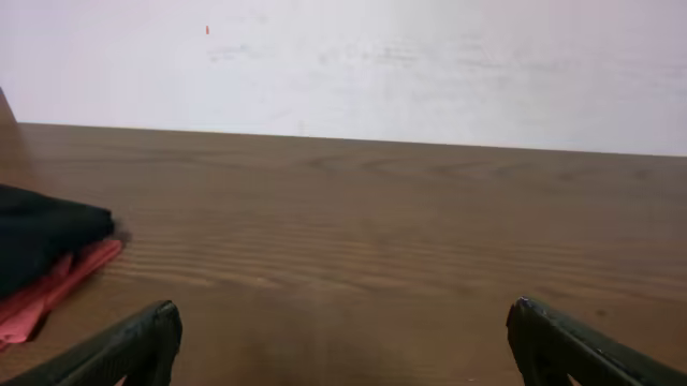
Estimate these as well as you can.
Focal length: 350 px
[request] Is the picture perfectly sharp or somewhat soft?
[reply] Somewhat soft
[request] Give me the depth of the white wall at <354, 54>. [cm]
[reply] ~54.4 cm.
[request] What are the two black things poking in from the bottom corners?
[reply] Gripper fingers
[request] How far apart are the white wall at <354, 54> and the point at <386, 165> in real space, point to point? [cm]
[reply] ~18.2 cm.
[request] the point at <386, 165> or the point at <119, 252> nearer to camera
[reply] The point at <119, 252>.
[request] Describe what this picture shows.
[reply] A brown wood-grain surface stands in front of a white background, with dark and pinkish-red folded fabric at the left and two black gripper fingers at the bottom corners.
